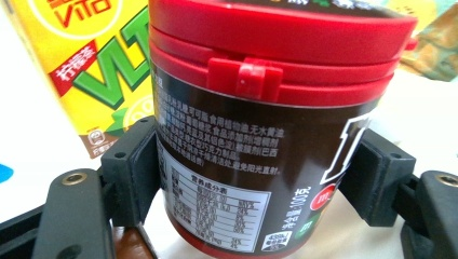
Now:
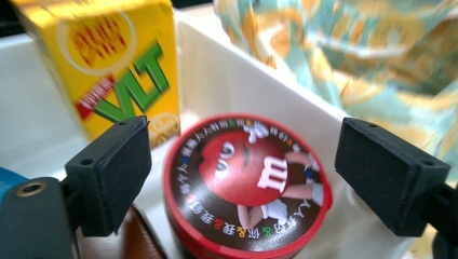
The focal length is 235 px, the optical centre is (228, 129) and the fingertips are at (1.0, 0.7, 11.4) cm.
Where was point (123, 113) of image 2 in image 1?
[108, 90]
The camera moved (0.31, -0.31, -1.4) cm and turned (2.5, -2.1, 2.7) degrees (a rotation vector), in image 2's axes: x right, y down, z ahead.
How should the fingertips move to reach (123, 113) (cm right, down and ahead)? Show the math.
Same point in image 1: (108, 90)
Lens distortion: small
Corrected for the turn = (108, 90) rotated by (-2.5, 2.1, -2.7) degrees = (118, 106)
Disparity in y = 106 - 113 = -7 px, too small to triangulate
Estimated depth ~ 14.2 cm
Right of the camera = (x - centre x) * depth / focal length = (123 - 228) * 14.2 / 235 = -6.3 cm
Down from the camera = (y - centre y) * depth / focal length = (113 - 129) * 14.2 / 235 = -1.0 cm
From the fingertips = (right, down, depth) - fingertips = (-6.3, -1.0, 14.2) - (1.0, 0.7, 11.4) = (-7.3, -1.7, 2.8) cm
Would the fingertips close on that exact spot? no
